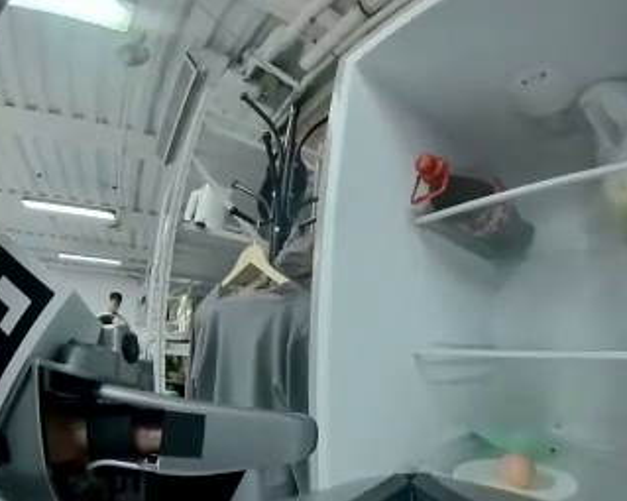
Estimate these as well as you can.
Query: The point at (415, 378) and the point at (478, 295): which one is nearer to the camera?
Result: The point at (415, 378) is nearer.
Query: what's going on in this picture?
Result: an open fridge with a dark bottle and an egg inside stands next to some clothes hanging on a coat rack, with a gripper showing at the lower left.
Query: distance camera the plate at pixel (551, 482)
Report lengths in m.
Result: Somewhere near 0.19 m.
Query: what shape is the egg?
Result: rounded oval
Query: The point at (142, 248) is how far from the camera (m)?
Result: 4.06 m from the camera.
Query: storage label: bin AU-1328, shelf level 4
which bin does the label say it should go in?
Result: it should go in bin AU-1328.
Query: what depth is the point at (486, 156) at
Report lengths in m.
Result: Somewhere near 0.54 m.
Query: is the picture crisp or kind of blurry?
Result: a bit soft and blurry
